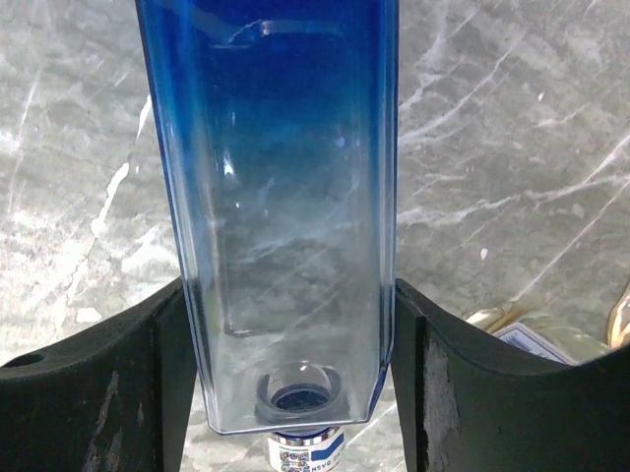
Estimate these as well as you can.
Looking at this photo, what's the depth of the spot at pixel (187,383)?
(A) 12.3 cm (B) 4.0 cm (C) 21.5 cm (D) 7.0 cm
A
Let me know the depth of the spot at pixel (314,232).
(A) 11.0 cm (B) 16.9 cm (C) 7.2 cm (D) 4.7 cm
A
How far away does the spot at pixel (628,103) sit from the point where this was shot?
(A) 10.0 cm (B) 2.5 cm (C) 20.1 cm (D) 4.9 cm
C
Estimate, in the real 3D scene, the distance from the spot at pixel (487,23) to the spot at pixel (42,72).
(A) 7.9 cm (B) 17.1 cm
B
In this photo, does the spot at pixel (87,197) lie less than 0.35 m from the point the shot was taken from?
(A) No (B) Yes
B
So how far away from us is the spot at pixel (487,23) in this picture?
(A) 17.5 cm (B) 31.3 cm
A
